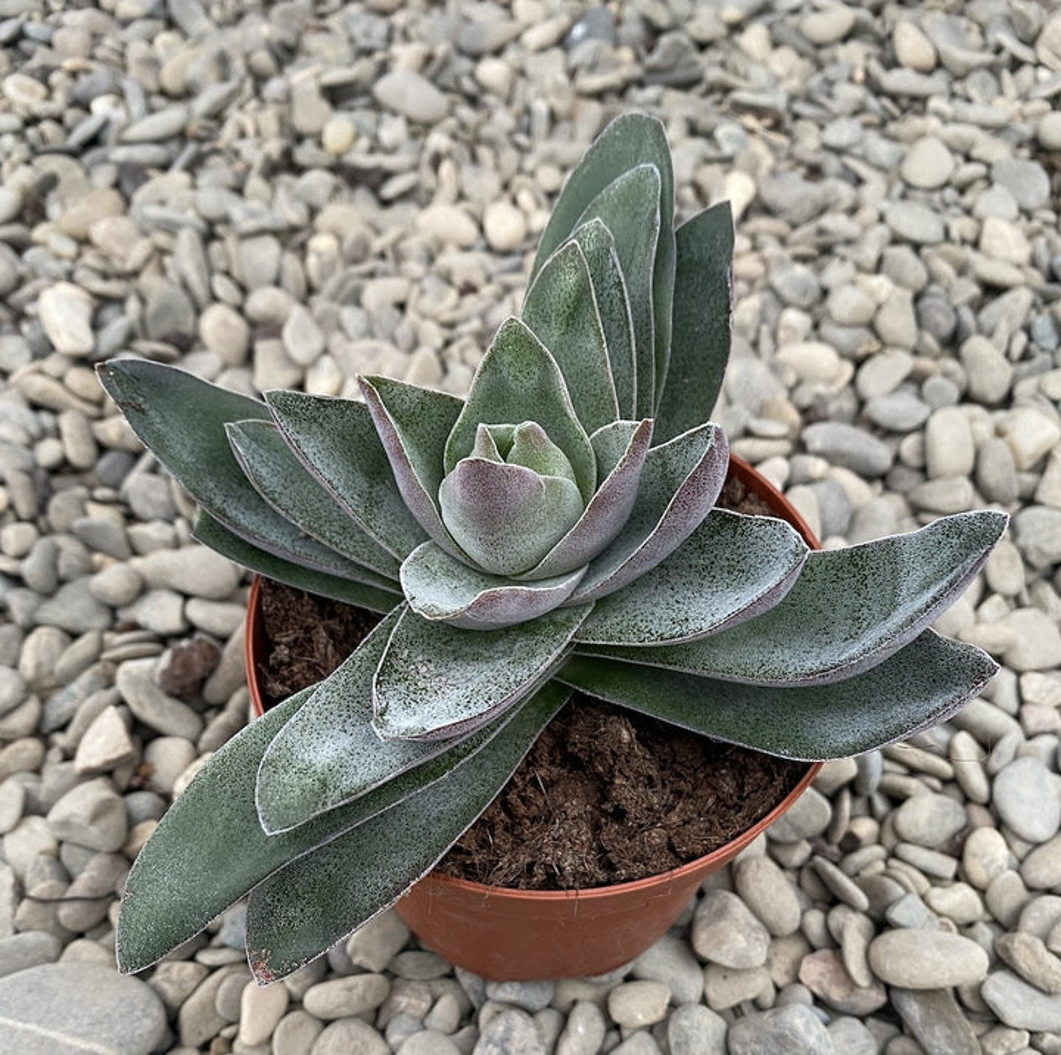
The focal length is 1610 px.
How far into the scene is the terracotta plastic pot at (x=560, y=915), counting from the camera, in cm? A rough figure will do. 30 cm
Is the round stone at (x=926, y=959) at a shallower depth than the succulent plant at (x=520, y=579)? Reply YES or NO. NO
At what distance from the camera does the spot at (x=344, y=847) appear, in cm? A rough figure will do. 29 cm
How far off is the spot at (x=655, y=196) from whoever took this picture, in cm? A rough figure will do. 31 cm
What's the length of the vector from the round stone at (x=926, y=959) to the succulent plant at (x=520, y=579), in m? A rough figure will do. 0.14 m
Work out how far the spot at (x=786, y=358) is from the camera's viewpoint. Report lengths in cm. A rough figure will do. 47 cm
